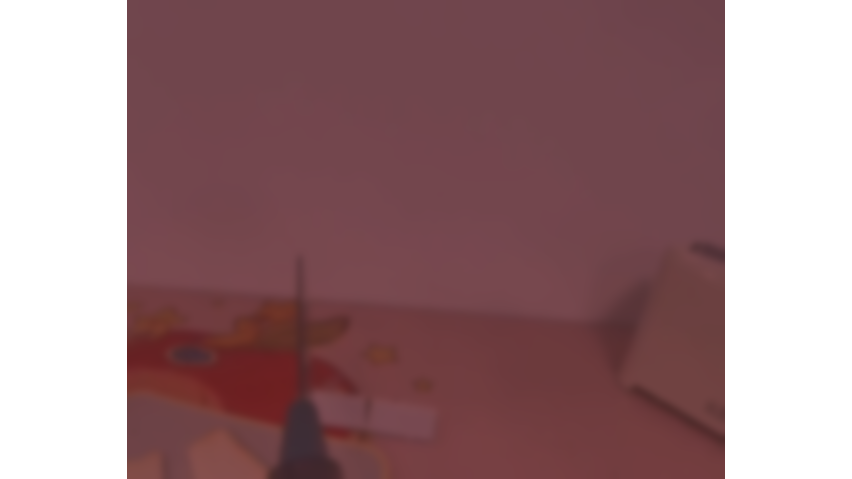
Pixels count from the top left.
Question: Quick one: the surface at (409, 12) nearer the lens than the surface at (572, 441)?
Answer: no

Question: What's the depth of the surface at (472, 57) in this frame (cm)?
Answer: 43.9 centimetres

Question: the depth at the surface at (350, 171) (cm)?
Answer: 46.2 centimetres

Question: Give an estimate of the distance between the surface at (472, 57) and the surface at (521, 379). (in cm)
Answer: 37.6 centimetres

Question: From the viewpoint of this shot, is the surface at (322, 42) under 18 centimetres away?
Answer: no

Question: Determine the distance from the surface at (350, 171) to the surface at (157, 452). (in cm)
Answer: 38.7 centimetres

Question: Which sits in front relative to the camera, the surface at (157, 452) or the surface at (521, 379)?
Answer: the surface at (157, 452)

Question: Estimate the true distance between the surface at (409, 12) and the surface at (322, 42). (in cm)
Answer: 11.4 centimetres

